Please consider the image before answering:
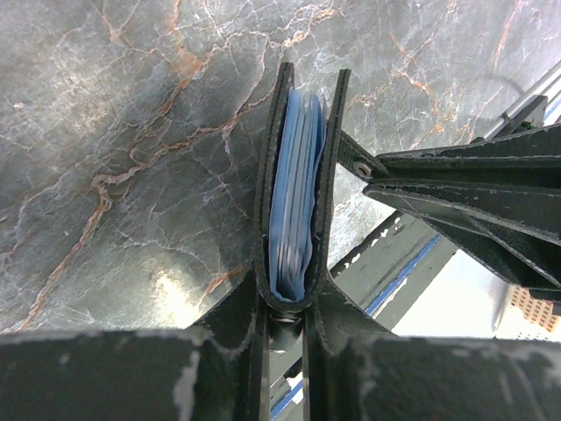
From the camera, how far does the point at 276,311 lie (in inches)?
3.44

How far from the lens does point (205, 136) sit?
0.136 meters

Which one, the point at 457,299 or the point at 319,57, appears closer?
the point at 319,57

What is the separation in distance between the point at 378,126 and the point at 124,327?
0.534 ft

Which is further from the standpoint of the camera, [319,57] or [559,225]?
[319,57]

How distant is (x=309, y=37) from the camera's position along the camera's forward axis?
15.6 cm

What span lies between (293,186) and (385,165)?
6.4 cm

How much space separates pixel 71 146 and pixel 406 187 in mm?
111

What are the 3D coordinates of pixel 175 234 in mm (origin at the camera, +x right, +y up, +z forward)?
(-38, -9, 141)

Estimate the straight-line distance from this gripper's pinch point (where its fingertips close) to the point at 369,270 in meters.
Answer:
0.134

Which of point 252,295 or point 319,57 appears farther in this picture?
point 319,57

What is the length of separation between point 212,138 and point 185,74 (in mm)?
24

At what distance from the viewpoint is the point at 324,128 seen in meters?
0.109

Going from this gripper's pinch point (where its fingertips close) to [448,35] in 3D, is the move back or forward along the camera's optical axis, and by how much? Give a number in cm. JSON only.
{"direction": "forward", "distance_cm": 9.0}

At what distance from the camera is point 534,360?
3.3cm

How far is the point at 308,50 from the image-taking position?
0.519ft

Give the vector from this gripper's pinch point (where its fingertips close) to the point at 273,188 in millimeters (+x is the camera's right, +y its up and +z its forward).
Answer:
(-5, 25, -51)

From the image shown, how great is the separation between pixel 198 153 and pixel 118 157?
28mm

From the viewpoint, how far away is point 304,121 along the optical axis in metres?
0.107

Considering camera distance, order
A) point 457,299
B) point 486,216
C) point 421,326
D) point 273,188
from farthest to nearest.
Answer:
point 457,299 → point 421,326 → point 486,216 → point 273,188

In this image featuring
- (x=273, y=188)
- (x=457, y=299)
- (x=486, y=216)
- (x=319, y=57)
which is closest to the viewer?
(x=273, y=188)

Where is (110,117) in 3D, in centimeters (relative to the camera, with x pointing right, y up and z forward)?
(-4.9, 2.7, 11.2)

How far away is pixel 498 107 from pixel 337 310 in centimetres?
35.3

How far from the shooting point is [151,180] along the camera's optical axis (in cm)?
12.7

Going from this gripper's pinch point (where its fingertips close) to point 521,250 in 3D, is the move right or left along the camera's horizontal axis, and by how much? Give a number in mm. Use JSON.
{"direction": "right", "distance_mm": 85}

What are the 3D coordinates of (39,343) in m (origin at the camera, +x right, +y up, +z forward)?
(-0.023, -0.012, 0.036)

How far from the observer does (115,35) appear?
106mm
